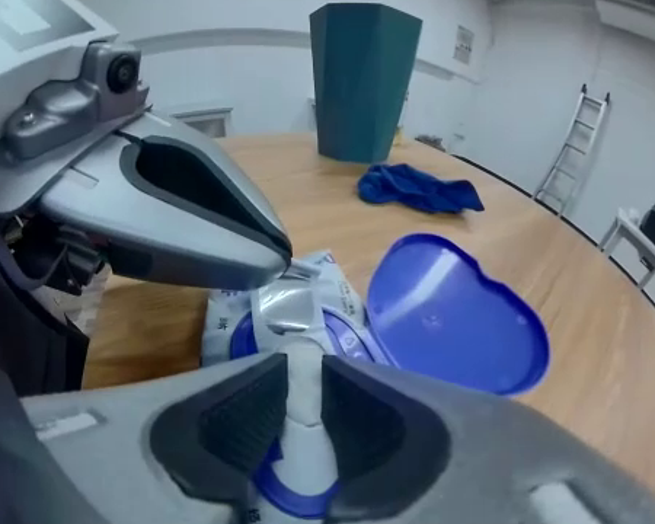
- I want to know how far the spot at (488, 143) is from the camera. A rough figure will do. Tell me briefly.
- 288 centimeters from the camera.
- Depth ordering question: the spot at (366, 134) in front of the spot at (297, 124) relative to the camera? Answer yes or no.
- yes
- How far from the camera would you say the spot at (309, 262) is? A rough figure will do. Tell me briefly.
- The spot at (309, 262) sits about 16 centimeters away.
- depth of the spot at (226, 313)
A rough figure will do. Tell me briefly.
- Roughly 13 centimeters.
- The spot at (488, 143) and the spot at (226, 313): distance? A rough figure will do. Tell me briefly.
- Just about 430 centimeters.
- Give me the depth of the spot at (286, 127). A rough figure will do. Tell me briefly.
- Close to 220 centimeters.
